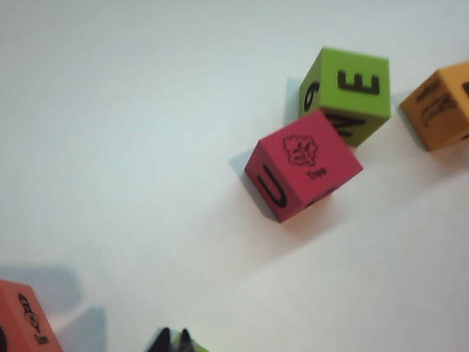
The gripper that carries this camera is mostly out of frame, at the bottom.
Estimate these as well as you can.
Q: Left/right offset of the lime-green cube near (346,84) with respect to the end effector (centimeters)? A rough figure will do. Digits only. Count right as positive.
A: 10
Q: Along the approach vector, what's the offset from the TCP to the lime-green cube near (346,84) (centimeters)? A rough figure will do. Digits only.
A: 21
Q: up/down in my cam frame to face the lime-green cube near (346,84)
A: up
